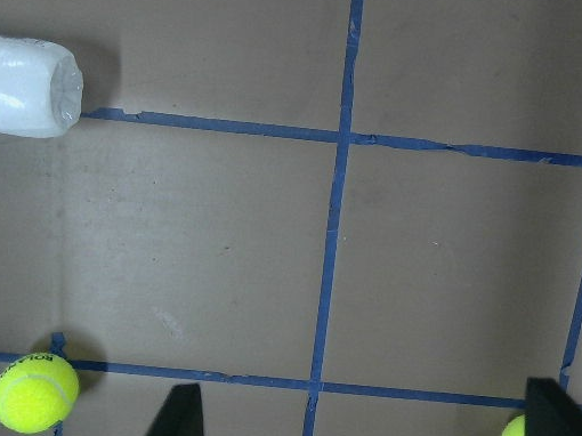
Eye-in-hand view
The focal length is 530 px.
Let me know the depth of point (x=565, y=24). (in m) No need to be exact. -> 0.42
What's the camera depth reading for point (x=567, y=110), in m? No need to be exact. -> 0.44
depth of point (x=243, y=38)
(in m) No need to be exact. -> 0.44
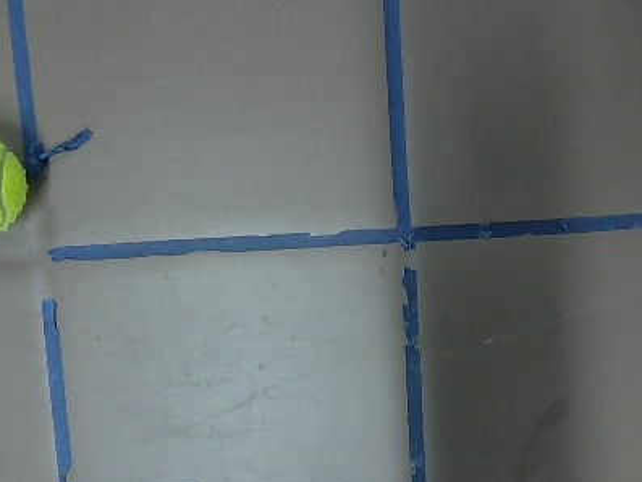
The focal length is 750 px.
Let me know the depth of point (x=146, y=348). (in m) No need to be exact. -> 0.51
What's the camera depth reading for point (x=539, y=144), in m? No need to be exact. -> 0.47
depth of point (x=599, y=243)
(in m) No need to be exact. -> 0.48
